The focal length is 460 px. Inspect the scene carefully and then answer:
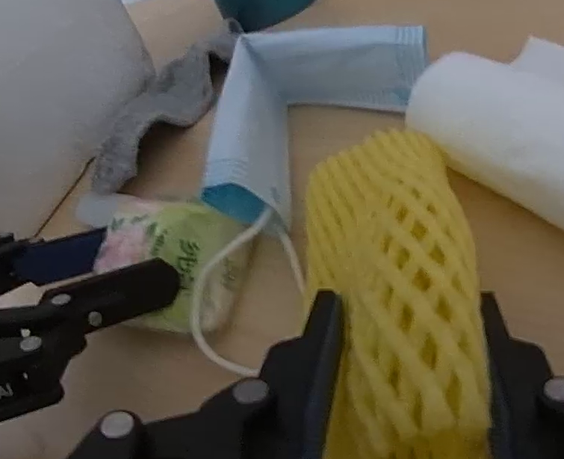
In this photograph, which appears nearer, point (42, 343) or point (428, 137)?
point (42, 343)

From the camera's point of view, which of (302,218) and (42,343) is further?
(302,218)

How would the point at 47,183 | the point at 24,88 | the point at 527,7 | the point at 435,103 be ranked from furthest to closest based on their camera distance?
1. the point at 47,183
2. the point at 24,88
3. the point at 527,7
4. the point at 435,103

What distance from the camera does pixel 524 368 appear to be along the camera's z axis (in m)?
0.079

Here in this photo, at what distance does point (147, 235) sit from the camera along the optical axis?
0.181 m

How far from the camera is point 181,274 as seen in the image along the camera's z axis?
171 mm

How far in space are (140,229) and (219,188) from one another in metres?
0.040

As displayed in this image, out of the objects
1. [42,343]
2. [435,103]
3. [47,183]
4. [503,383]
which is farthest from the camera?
[47,183]

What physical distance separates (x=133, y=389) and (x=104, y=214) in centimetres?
10.4

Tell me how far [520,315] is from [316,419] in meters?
0.081

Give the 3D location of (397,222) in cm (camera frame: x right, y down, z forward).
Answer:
(3.0, -0.2, 11.5)

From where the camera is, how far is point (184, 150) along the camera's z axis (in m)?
0.257

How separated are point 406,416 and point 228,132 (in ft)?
0.431

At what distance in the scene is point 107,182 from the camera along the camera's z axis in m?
0.244

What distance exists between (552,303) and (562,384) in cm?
6.2

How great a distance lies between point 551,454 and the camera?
6.1cm

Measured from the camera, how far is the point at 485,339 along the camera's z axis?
0.291 ft

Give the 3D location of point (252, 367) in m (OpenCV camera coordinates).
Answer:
(-0.012, 0.048, 0.157)

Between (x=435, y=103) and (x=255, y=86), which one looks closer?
(x=435, y=103)

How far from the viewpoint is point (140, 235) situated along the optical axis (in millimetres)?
184

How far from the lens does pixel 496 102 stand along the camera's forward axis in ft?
0.436

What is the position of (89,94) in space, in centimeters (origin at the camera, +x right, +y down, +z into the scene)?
(-13.7, -8.6, 28.6)

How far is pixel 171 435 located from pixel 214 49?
0.253 meters
